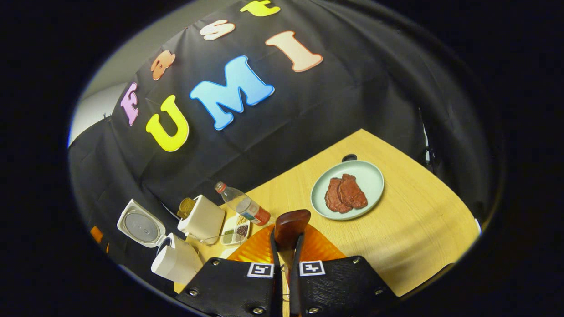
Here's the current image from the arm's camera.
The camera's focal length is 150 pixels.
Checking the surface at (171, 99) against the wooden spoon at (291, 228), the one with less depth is the wooden spoon at (291, 228).
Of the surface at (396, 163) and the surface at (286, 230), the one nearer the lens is the surface at (286, 230).
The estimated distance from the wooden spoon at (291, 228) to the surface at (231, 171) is 721 mm.
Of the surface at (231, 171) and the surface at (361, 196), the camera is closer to the surface at (361, 196).
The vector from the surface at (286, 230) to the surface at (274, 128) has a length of 607 mm.
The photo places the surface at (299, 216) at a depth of 100 mm.
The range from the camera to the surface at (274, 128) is 663 mm.
